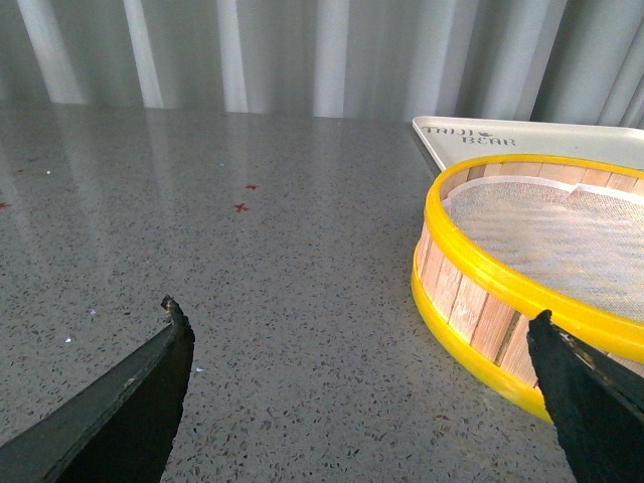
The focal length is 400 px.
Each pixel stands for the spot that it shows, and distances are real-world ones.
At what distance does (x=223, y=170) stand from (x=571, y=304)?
378 mm

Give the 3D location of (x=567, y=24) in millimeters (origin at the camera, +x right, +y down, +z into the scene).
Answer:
(381, -346, 617)

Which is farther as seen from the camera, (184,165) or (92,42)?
(92,42)

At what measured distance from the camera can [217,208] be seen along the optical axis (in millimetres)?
377

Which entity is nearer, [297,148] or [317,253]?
[317,253]

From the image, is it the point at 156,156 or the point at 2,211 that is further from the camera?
the point at 156,156

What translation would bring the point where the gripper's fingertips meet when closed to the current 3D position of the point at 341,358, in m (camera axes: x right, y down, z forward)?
(0.002, 0.042, 0.125)

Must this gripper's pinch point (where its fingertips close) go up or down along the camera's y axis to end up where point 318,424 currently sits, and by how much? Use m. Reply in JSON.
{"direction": "down", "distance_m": 0.063}

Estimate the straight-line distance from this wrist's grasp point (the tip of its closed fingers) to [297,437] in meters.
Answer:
0.108

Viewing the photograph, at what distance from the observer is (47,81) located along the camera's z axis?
653 millimetres

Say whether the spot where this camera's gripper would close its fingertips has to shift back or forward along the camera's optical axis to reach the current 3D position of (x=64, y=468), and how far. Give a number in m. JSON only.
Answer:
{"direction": "back", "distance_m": 0.045}

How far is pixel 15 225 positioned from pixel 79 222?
0.166ft

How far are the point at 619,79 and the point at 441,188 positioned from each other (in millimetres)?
583

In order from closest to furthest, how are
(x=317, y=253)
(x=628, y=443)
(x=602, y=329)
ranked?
1. (x=628, y=443)
2. (x=602, y=329)
3. (x=317, y=253)

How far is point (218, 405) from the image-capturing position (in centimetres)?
19.8

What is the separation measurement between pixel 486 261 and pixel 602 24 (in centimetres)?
61.2

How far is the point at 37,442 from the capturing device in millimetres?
61

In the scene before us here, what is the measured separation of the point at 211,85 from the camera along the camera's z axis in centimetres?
66.4

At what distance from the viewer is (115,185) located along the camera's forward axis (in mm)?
411

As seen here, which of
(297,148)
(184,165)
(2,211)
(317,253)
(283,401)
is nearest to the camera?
(283,401)

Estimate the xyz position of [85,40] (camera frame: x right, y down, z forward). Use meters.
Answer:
(-0.375, -0.328, 0.630)

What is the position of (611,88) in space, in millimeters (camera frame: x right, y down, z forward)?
(471, -259, 647)

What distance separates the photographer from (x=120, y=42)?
631 mm

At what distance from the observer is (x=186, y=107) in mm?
685

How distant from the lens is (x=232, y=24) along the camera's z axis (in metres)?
0.596

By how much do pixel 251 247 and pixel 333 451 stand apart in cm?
18.1
